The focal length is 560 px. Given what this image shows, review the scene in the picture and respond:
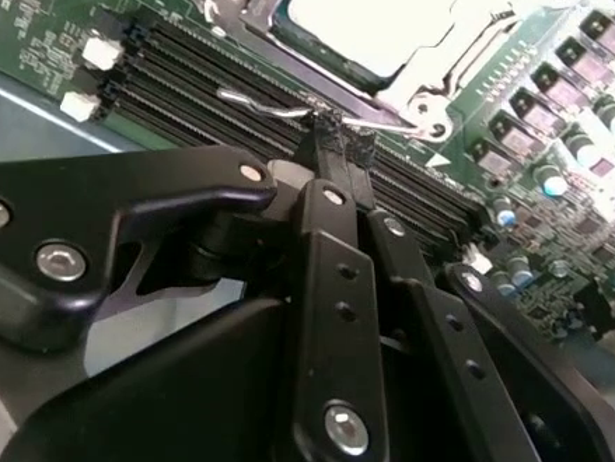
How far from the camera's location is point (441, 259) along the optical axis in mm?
217

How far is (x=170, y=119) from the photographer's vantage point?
0.187 meters

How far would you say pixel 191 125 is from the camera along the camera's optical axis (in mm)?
189

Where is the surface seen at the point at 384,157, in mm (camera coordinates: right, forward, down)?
(27, 194, -26)

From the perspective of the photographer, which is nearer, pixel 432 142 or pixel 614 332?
pixel 432 142

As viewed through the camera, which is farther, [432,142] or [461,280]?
[432,142]

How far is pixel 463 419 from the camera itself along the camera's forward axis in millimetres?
75

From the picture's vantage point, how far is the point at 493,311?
0.112m

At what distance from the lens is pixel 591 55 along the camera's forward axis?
6.55 inches

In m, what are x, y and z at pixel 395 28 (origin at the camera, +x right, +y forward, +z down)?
(0.026, 0.161, -0.060)

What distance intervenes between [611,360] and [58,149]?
220mm

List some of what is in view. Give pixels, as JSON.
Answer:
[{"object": "thin wire locking lever", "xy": [238, 97]}]

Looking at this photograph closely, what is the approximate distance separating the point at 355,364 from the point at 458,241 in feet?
0.479

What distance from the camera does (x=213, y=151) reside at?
11.1 centimetres

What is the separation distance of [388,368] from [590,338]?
7.12 inches

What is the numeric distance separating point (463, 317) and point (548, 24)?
113 millimetres

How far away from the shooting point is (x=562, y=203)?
20.9 centimetres

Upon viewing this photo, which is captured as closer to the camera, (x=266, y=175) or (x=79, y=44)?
(x=266, y=175)
